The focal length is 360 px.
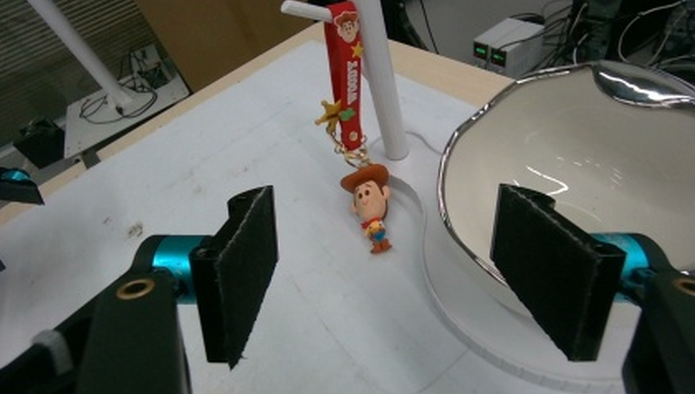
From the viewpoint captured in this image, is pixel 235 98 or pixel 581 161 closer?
pixel 581 161

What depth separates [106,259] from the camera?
0.35 m

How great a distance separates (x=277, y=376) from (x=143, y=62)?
213.9 centimetres

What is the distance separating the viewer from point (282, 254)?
0.29 m

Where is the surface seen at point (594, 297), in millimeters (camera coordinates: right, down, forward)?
(47, 19, 68)

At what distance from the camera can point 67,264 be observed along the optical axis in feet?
1.18

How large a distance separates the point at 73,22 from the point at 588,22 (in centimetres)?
271.6

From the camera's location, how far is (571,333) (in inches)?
2.88

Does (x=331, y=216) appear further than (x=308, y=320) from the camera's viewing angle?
Yes

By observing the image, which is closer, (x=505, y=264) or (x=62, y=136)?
(x=505, y=264)

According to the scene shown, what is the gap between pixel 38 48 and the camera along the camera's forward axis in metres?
2.17

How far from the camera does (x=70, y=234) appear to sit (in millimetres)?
391

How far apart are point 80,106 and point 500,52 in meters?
2.24

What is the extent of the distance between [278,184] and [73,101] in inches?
101.48

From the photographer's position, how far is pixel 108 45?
2.19 metres

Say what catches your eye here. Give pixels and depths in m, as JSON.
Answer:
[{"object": "white stand", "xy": [378, 76], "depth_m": 0.257}, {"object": "bowl", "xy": [578, 156], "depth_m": 0.215}, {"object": "keychain", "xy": [356, 123], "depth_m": 0.275}]

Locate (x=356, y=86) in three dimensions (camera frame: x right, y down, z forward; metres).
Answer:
(0.006, -0.077, 0.251)

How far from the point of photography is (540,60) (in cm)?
136.5
